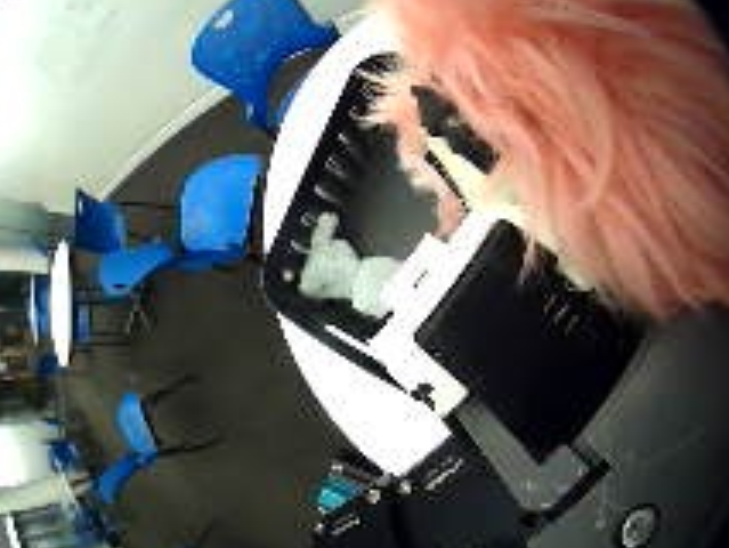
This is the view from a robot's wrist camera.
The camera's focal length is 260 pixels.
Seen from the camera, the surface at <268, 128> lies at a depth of 34.8 inches.
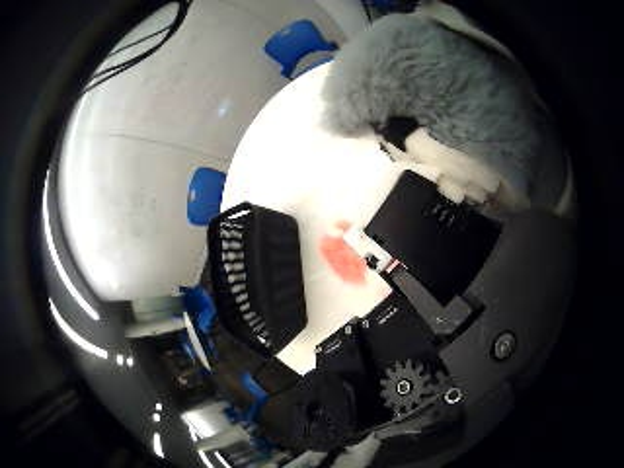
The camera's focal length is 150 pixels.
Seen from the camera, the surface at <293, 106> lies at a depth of 15.7 inches.
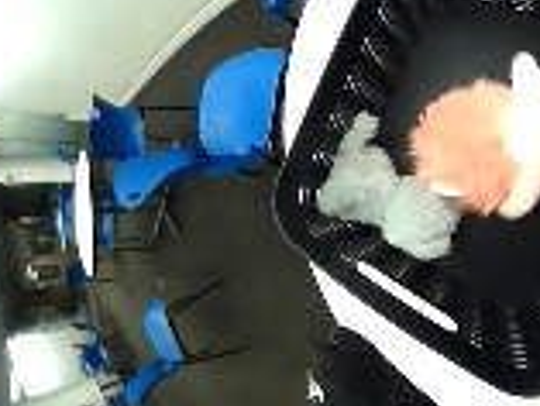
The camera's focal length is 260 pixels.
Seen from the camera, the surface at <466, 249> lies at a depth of 8.9 inches.
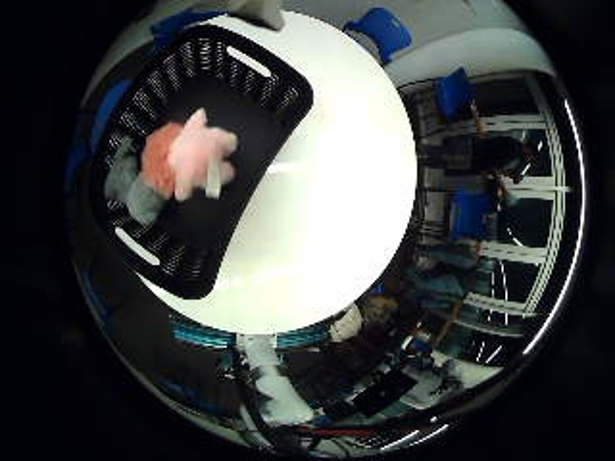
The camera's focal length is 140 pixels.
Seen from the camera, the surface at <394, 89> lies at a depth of 20.5 inches.
